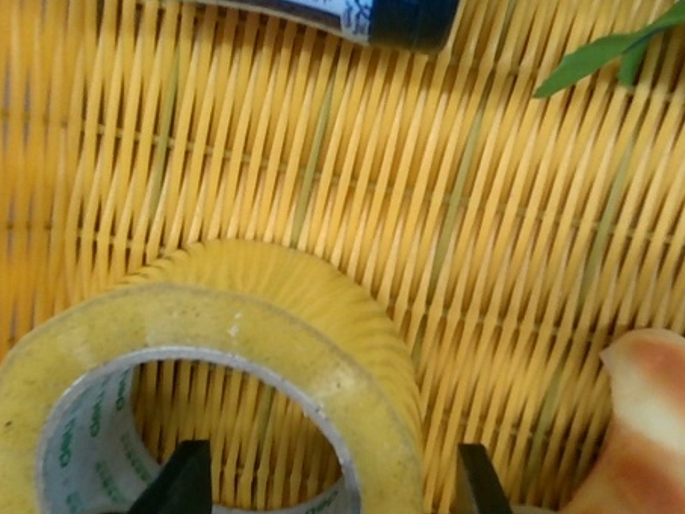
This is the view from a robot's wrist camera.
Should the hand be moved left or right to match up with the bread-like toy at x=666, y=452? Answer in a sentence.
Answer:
With the gripper as reference, the bread-like toy at x=666, y=452 sits to the right.
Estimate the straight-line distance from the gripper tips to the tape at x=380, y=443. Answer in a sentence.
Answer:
From the fingertips, the distance to the tape at x=380, y=443 comes to 0.04 meters.
